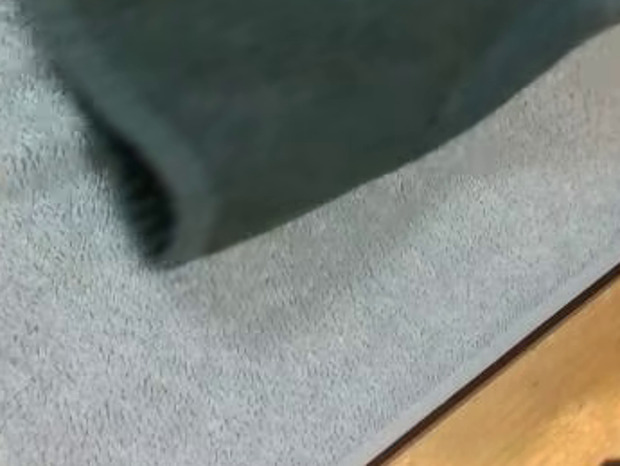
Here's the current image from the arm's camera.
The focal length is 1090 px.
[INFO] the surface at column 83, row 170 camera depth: 0.332 metres.
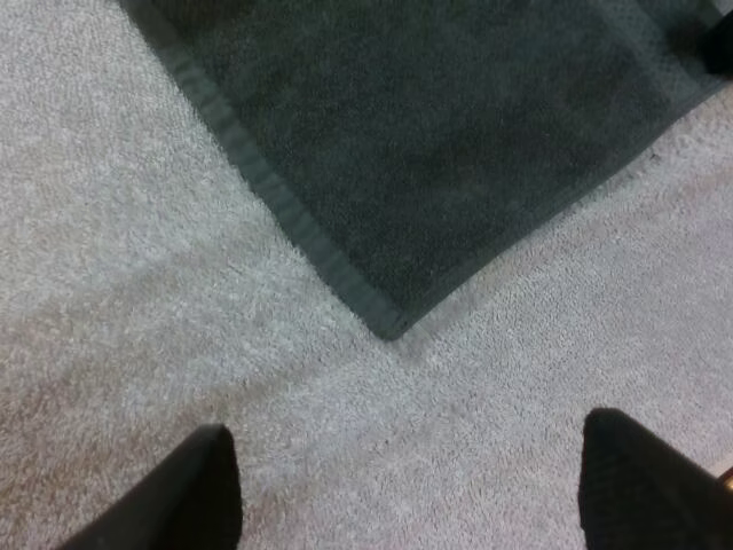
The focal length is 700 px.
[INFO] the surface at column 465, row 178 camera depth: 0.341 metres.
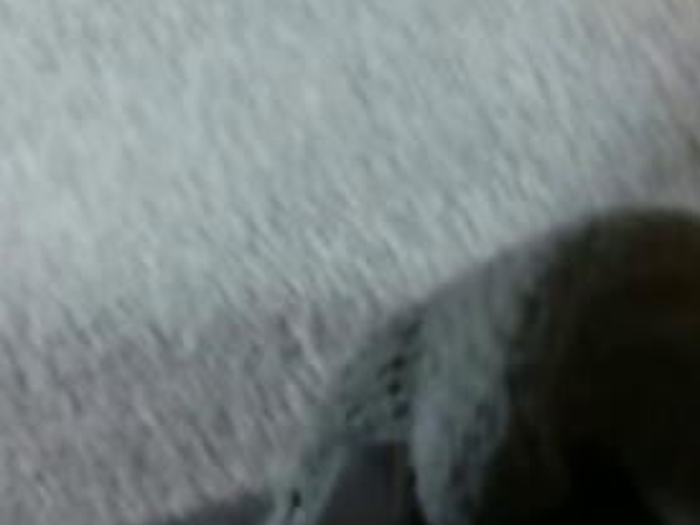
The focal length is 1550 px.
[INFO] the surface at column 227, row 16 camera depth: 0.282 metres.
